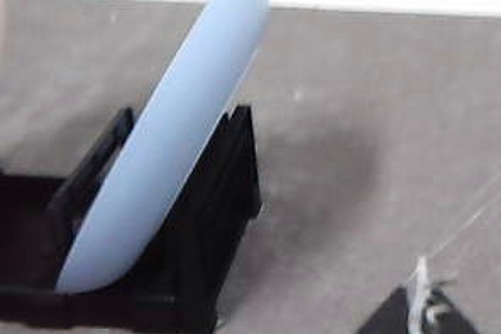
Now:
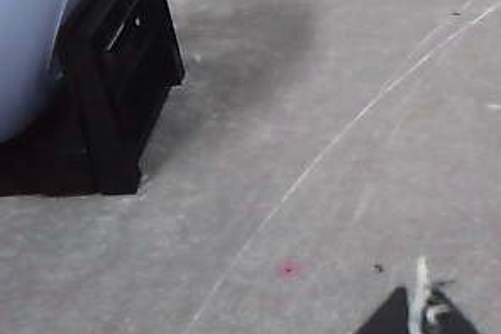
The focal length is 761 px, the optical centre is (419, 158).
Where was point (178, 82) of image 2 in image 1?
[254, 216]
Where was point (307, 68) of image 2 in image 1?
[369, 214]
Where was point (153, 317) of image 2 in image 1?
out of view
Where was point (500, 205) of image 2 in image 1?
out of view
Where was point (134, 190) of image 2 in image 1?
out of view
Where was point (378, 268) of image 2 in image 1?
out of view
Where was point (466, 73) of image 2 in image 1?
out of view
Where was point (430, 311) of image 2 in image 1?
on the gripper
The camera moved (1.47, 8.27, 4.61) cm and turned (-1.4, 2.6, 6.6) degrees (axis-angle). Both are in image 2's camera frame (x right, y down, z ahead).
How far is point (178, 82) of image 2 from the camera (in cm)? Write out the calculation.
In image 1: (254, 216)
Lens distortion: small
With the camera's turn undone = (254, 216) rotated by (1.4, -2.6, -6.6) degrees = (225, 219)
Shift in y = 219 - 82 = 137 px
Pixels from centre = 219 - 158 = 61 px
Depth = (focal length * move down - pixels from centre * move ahead) / shift = (761 * 8.27 - 61 * 4.61) / 137 = (6293.47 - 281.21) / 137 = 6012.26 / 137 = 43.9 cm
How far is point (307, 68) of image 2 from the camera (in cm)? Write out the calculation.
In image 1: (369, 214)
Lens distortion: small
With the camera's turn undone = (369, 214) rotated by (1.4, -2.6, -6.6) degrees = (340, 203)
Shift in y = 203 - 68 = 135 px
Pixels from centre = 203 - 158 = 45 px
Depth = (focal length * move down - pixels from centre * move ahead) / shift = (761 * 8.27 - 45 * 4.61) / 135 = (6293.47 - 207.45) / 135 = 6086.02 / 135 = 45.1 cm
